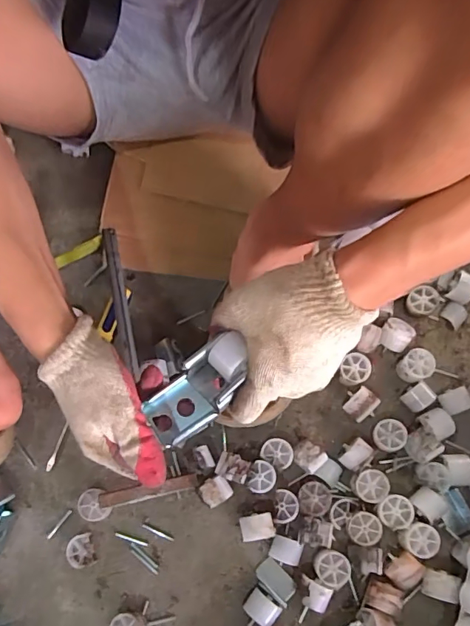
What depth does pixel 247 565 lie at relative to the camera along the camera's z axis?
47.8 centimetres

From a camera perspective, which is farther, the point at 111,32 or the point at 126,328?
the point at 126,328

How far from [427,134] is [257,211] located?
0.239 m

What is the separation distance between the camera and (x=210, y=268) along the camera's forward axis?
60.6 cm

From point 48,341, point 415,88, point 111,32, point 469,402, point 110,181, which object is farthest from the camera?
point 110,181

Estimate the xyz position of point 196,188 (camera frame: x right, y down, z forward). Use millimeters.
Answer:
(-51, -149, 620)

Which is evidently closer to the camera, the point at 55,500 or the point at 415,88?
the point at 415,88

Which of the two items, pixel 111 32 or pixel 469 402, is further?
pixel 469 402

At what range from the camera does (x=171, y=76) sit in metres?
0.489

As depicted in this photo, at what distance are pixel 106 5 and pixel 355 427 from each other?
0.467 m

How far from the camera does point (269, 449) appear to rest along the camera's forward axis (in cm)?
50.5

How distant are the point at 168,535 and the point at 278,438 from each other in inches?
6.44

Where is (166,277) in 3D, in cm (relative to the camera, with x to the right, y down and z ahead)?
(-8.8, -4.0, 60.4)

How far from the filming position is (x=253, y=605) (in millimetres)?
451

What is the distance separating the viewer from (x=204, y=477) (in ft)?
1.621

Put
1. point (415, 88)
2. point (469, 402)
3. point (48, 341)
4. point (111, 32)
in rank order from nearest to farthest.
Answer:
point (415, 88), point (48, 341), point (111, 32), point (469, 402)

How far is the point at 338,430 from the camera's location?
540 mm

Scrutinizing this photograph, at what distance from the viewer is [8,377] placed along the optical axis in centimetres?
45.5

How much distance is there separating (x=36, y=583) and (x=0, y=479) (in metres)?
0.123

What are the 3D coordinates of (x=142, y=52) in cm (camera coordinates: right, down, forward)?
(-9.0, -23.8, 48.2)

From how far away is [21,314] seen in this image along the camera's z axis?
0.335m

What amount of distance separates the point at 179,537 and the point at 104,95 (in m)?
0.473

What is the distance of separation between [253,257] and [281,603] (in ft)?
1.172
